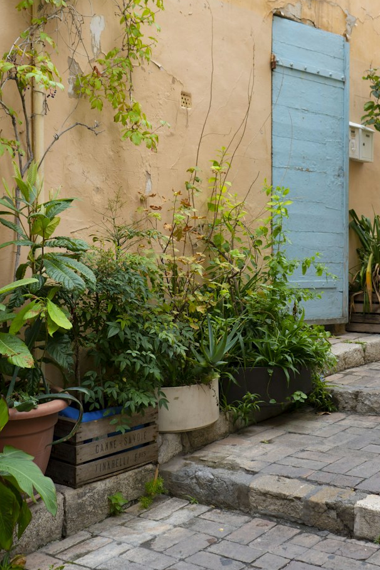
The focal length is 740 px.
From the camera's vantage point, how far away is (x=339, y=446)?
4120 mm

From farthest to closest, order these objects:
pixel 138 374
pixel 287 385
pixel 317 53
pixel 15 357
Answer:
1. pixel 317 53
2. pixel 287 385
3. pixel 138 374
4. pixel 15 357

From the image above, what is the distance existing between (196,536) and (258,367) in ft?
4.33

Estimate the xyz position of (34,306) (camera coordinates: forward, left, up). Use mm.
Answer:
(3241, 677, -95)

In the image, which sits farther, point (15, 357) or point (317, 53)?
point (317, 53)

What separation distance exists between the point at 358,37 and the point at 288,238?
2297mm

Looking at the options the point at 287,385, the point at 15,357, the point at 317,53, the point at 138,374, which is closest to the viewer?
the point at 15,357

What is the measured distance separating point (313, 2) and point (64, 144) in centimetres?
300

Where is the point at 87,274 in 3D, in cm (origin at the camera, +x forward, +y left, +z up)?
(338, 47, 5)

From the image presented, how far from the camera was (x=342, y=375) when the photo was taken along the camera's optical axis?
5.31 meters

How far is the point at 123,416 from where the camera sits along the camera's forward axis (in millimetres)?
3722

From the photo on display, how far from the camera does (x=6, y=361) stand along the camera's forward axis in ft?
11.0

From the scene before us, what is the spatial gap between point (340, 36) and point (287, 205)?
1.65 meters

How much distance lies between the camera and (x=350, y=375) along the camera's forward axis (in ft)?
17.4

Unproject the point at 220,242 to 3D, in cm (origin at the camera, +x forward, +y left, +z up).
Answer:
(482, -20, 27)

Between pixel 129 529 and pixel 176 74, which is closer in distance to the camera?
pixel 129 529

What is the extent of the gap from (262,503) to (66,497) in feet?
3.04

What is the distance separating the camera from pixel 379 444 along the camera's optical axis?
412 cm

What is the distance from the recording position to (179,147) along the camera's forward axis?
4.83m

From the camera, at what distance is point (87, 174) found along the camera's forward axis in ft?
13.8

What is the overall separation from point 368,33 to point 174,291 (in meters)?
3.69

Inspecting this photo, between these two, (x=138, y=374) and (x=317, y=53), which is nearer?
(x=138, y=374)

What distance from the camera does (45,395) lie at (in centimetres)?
329
